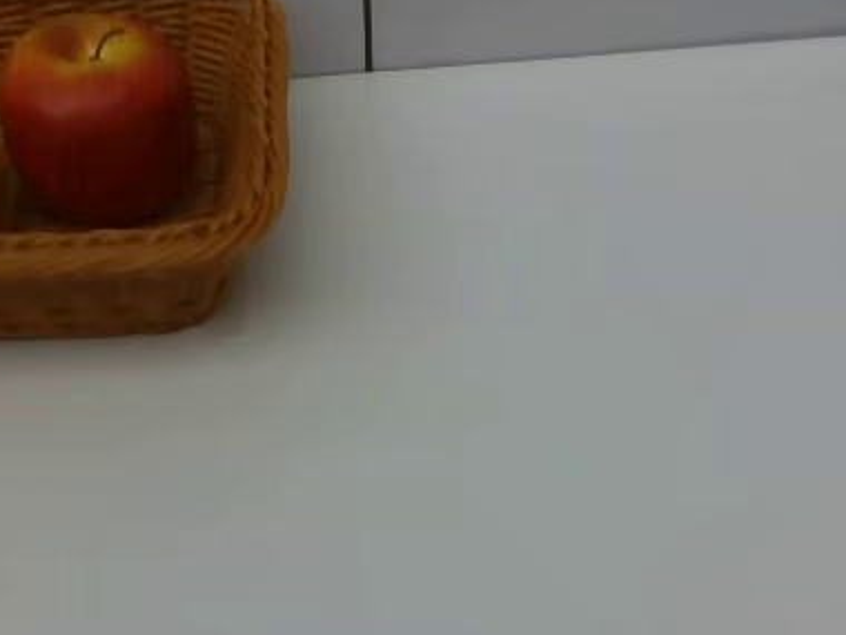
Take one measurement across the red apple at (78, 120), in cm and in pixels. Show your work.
True size ≈ 7.9 cm
Endpoints: (1, 120), (194, 120)
Size in pixels = 194 - 1 = 193 px
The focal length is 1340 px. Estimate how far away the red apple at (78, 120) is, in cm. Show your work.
Distance from the camera = focal length * true size / size in pixels = 1340 * 7.9 / 193 = 54.8 cm
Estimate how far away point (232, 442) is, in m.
0.509
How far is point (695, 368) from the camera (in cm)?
52.2
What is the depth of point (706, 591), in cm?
44.8
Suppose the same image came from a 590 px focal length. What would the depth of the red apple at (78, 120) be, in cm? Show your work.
Distance from the camera = focal length * true size / size in pixels = 590 * 7.9 / 193 = 24.2 cm
